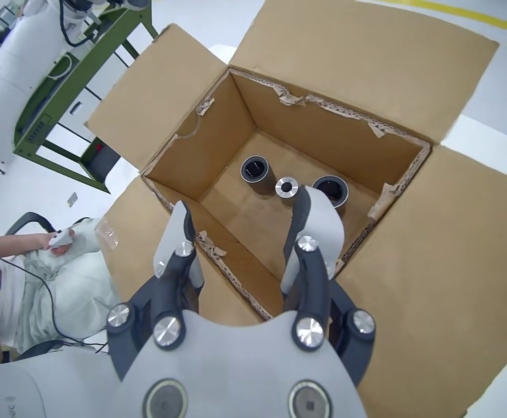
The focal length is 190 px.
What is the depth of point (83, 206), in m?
1.566
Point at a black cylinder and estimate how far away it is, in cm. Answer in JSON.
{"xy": [258, 173], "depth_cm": 34.0}
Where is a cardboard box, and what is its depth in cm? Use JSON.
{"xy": [354, 90], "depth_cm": 19.6}
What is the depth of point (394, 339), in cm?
13.0
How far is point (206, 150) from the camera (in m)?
0.359
